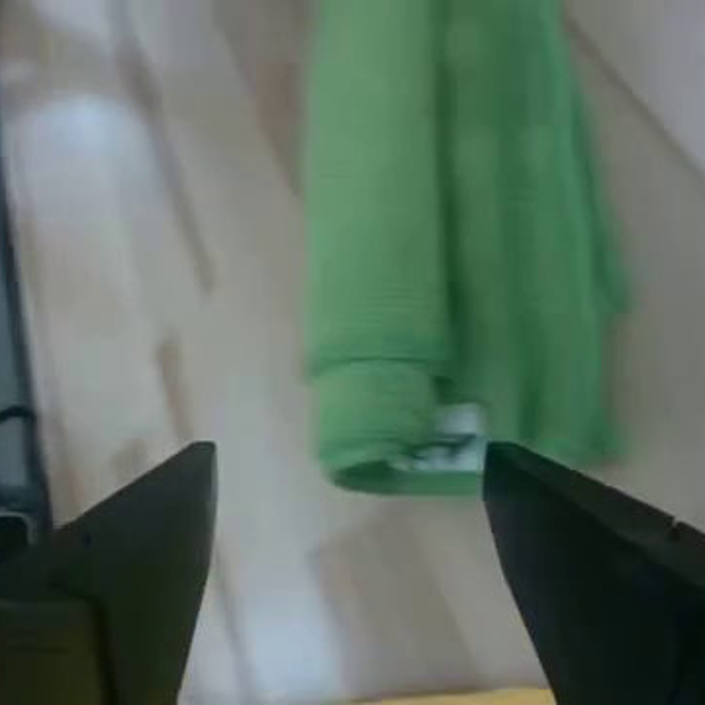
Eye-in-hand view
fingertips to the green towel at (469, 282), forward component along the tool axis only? 4.8 cm
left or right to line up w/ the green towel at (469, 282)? right
